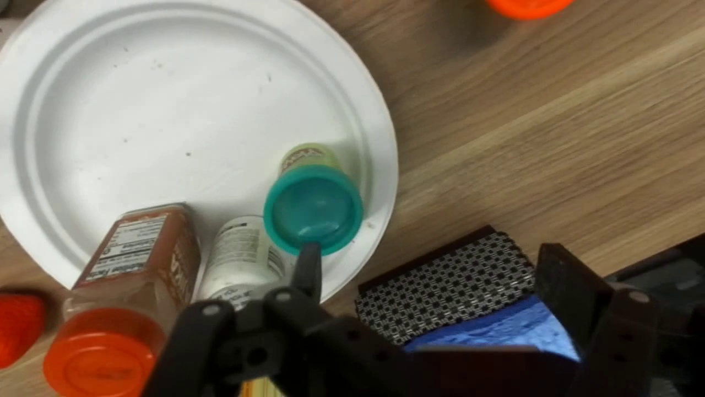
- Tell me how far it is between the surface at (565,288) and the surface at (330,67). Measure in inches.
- ~5.7 in
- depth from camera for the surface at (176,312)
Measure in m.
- ~0.200 m
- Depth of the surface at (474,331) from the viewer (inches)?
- ~9.3 in
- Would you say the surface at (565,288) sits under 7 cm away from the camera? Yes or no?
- no
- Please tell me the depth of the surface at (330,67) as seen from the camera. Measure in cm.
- ~20.5 cm
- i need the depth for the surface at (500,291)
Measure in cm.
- ~24.1 cm
